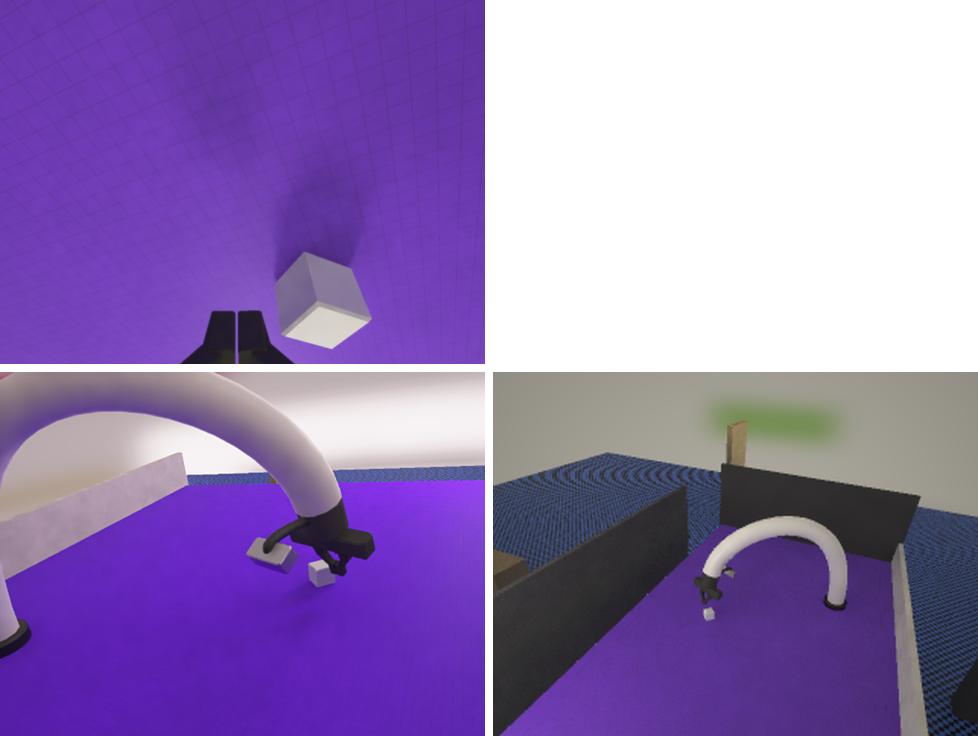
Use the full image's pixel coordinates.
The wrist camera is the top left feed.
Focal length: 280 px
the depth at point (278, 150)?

0.12m

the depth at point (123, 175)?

0.12m

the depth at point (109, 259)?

0.15m

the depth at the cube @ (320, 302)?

0.13m

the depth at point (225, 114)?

0.11m

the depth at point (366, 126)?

0.11m

